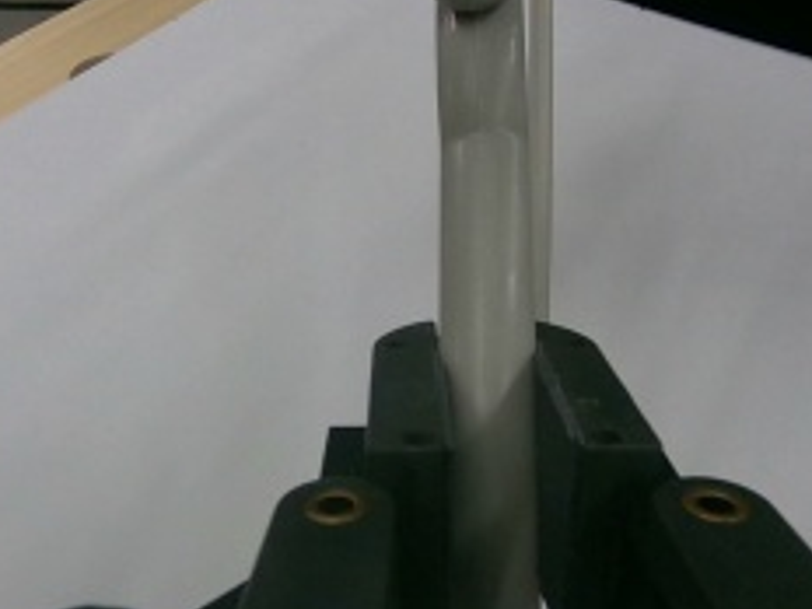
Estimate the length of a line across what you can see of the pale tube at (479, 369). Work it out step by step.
True size ≈ 1.1 cm
Edge pixels: (450, 369), (530, 369)
Size in the image = 530 − 450 = 80 px
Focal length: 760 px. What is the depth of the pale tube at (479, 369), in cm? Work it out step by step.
Depth = focal length × true size / size in the image = 760 × 1.1 / 80 = 10.5 cm
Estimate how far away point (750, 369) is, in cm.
32.6
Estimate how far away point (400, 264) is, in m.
0.36
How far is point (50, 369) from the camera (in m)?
0.31
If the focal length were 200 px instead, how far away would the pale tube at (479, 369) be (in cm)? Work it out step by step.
Depth = focal length × true size / size in the image = 200 × 1.1 / 80 = 2.8 cm
